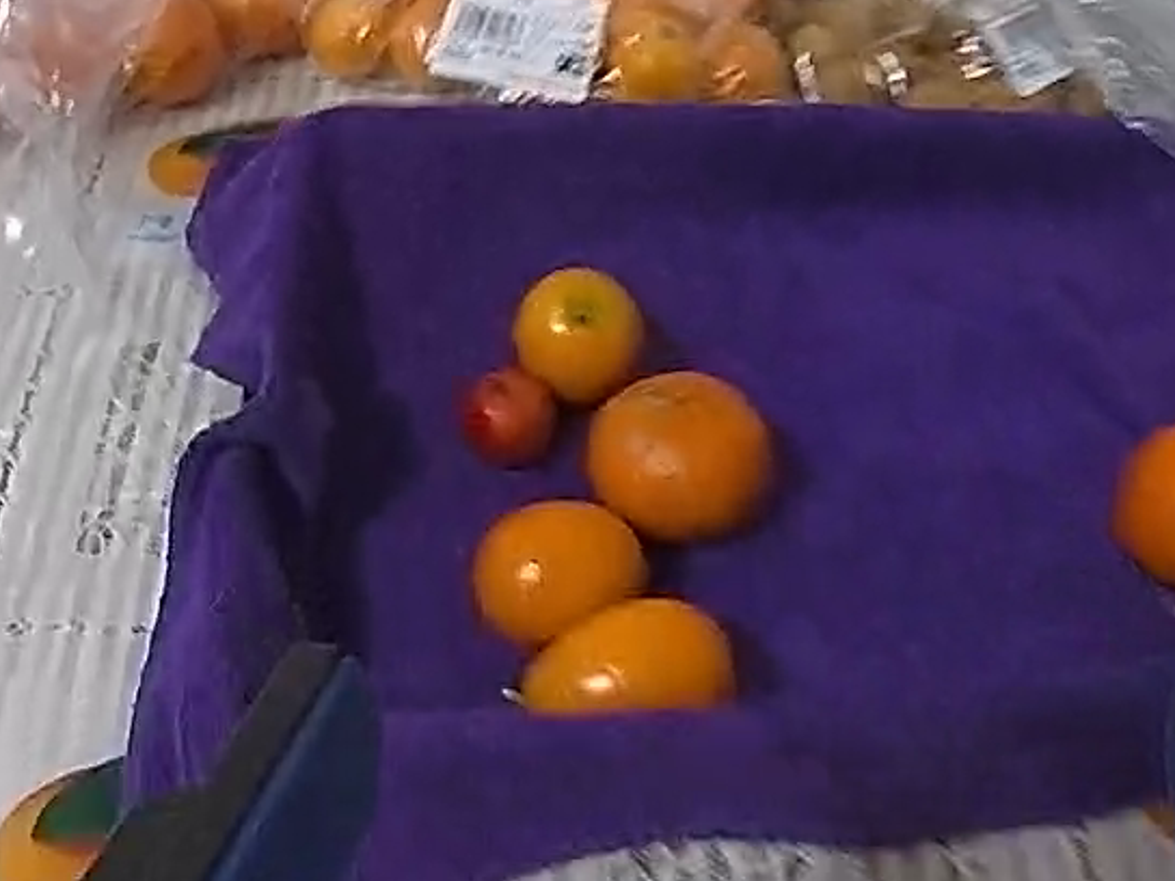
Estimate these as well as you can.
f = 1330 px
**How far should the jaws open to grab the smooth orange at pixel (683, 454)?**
roughly 4.2 centimetres

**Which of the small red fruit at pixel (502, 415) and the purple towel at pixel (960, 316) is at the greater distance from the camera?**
the purple towel

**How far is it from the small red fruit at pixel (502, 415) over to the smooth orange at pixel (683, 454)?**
roughly 4.8 centimetres

